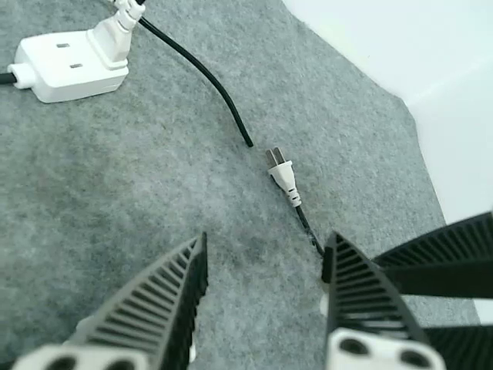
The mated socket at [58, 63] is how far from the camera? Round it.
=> 15 cm.
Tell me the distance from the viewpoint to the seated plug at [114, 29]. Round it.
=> 15 cm.
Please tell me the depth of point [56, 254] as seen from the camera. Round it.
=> 14 cm.
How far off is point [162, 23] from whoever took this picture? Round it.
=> 21 cm.
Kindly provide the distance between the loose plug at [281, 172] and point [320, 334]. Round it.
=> 10 cm.
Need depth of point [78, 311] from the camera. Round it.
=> 13 cm.
